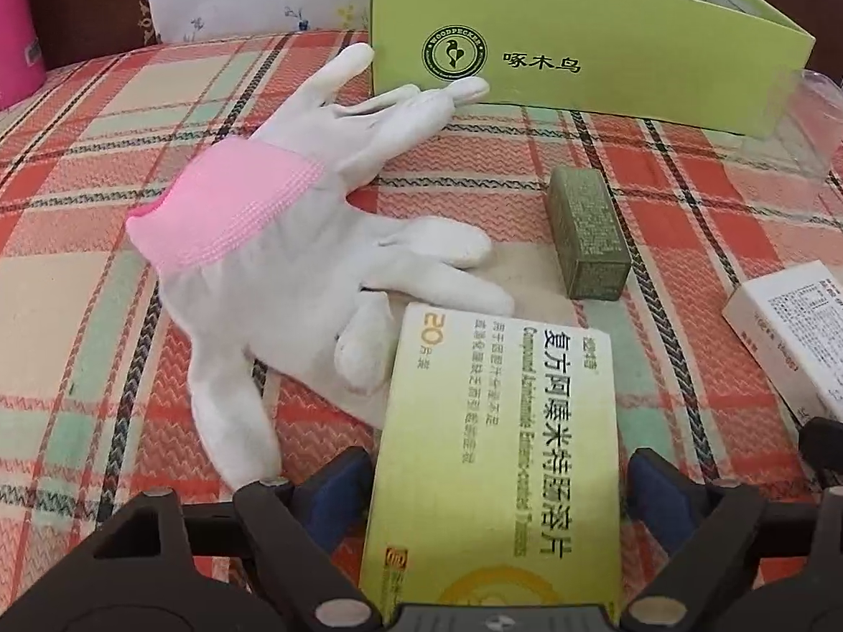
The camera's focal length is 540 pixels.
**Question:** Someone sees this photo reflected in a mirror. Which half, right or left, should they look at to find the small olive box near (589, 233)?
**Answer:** left

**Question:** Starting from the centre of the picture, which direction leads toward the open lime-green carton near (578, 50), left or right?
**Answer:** right

